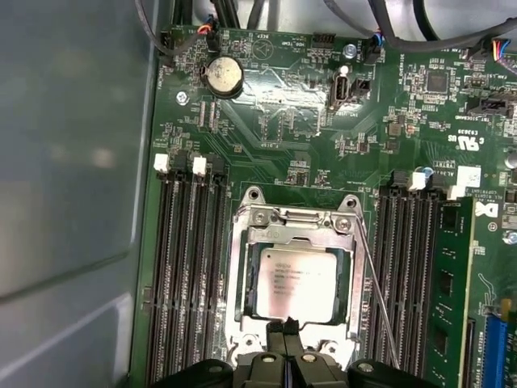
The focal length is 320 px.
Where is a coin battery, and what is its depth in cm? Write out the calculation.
Pixel: (223, 76)
Edge pixels: (221, 55), (221, 99)
Size in pixels = 99 - 55 = 44 px
True size ≈ 2.4 cm
Depth = focal length × true size / size in pixels = 320 × 2.4 / 44 = 17.5 cm
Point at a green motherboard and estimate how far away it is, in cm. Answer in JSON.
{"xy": [307, 137], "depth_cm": 18.5}
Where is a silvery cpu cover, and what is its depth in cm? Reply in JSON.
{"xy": [240, 266], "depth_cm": 18.2}
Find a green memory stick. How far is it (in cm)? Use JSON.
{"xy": [448, 299], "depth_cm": 16.2}
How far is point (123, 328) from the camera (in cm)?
18.1
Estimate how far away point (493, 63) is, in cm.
18.3
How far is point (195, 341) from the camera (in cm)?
18.3
